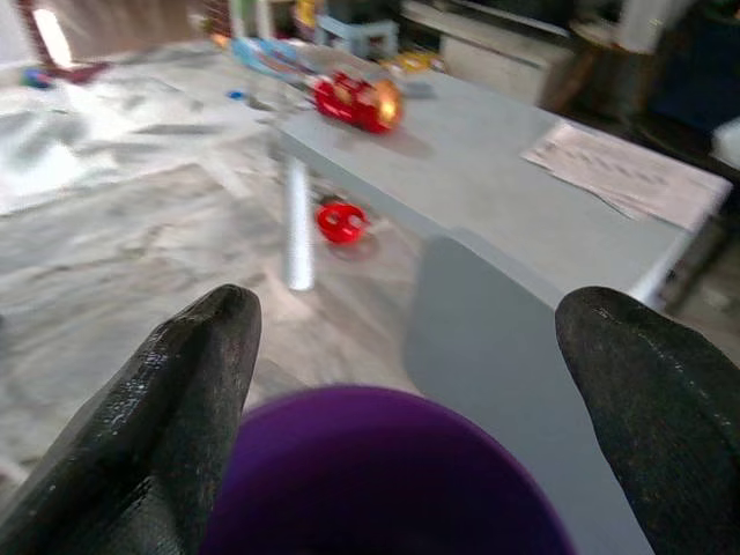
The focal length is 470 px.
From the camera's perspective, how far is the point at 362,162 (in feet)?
2.792

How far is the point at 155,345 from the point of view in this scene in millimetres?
70

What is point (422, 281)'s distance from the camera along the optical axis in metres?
0.471

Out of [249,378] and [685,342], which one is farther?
[249,378]

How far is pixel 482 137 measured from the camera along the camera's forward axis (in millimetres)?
931

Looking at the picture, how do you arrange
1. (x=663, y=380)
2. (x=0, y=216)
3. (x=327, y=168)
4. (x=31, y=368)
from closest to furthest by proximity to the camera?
1. (x=663, y=380)
2. (x=327, y=168)
3. (x=31, y=368)
4. (x=0, y=216)

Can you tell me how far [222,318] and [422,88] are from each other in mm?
1107

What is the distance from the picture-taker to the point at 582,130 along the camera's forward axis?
3.176 ft

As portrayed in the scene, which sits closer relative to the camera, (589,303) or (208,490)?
(208,490)

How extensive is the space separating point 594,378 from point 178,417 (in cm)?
7.3

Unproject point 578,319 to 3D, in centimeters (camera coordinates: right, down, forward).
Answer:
(4.2, 0.9, 9.4)

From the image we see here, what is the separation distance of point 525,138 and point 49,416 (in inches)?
44.19

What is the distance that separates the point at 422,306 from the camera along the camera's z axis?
0.482 meters

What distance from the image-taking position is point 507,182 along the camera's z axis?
0.822m

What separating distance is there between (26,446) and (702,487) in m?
1.150

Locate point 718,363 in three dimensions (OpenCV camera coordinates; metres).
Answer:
(0.051, 0.013, 0.068)

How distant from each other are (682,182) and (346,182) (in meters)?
0.609

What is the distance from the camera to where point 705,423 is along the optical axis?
61 millimetres

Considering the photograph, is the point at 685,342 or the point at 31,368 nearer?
the point at 685,342

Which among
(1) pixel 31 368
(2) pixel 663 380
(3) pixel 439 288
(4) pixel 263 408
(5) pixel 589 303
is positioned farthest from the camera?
(1) pixel 31 368

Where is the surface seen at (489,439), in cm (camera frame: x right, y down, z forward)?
(8.4, 11.7, 32.8)

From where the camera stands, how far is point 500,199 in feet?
2.572

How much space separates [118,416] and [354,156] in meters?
0.837
